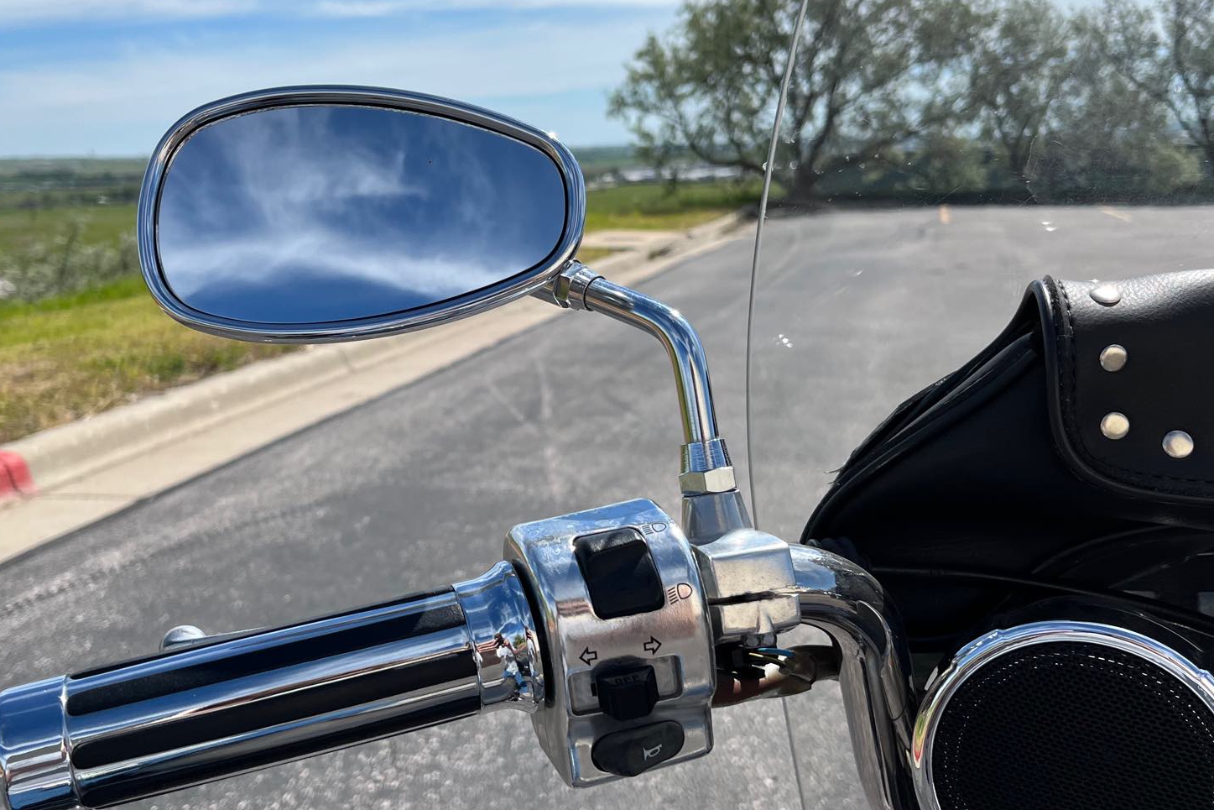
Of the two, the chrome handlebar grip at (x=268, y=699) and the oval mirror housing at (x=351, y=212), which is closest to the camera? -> the chrome handlebar grip
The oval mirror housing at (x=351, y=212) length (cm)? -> about 13.5 cm
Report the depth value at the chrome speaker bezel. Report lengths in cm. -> about 44.0 cm
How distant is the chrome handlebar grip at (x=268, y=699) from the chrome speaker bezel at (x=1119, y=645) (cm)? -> about 21.0 cm
